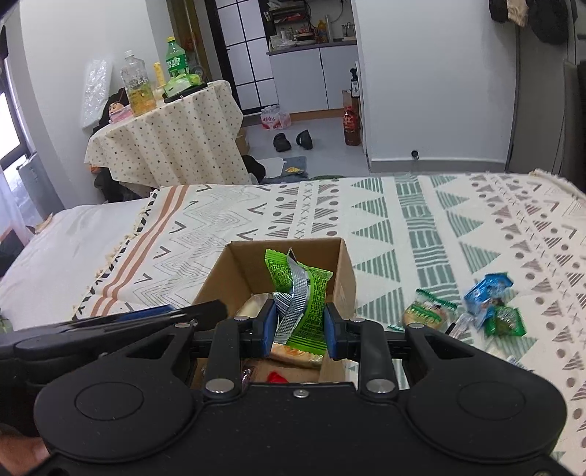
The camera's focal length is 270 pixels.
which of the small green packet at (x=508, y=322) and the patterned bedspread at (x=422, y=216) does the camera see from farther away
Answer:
patterned bedspread
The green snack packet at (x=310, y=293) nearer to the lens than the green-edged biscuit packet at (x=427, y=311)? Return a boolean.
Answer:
true
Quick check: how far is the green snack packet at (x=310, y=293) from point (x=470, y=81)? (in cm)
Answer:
161.3
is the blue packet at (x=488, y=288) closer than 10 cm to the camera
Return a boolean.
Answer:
false
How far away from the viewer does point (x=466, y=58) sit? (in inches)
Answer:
39.9
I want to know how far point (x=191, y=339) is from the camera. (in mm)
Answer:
85
